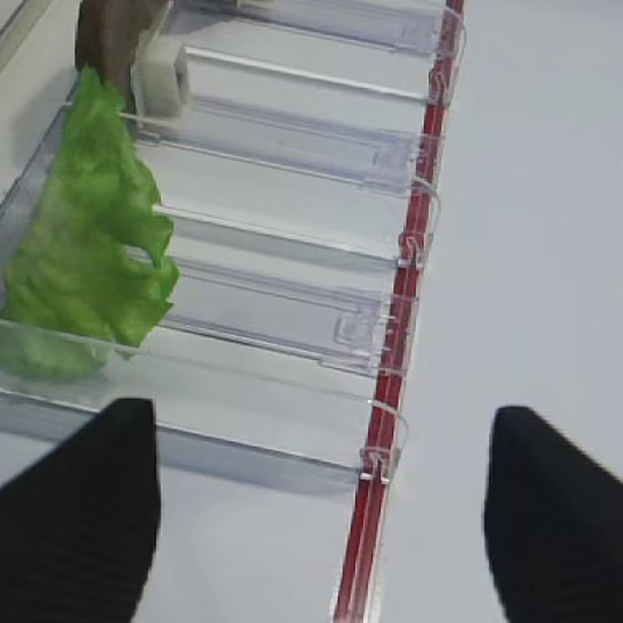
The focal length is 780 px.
> left or right of the gripper, the red strip?
A: right
B: left
A
> How far ahead of the fingertips is the red strip, measured along the gripper's pointing direction?
A: 18 inches
B: 9 inches
C: 6 inches
D: 12 inches
B
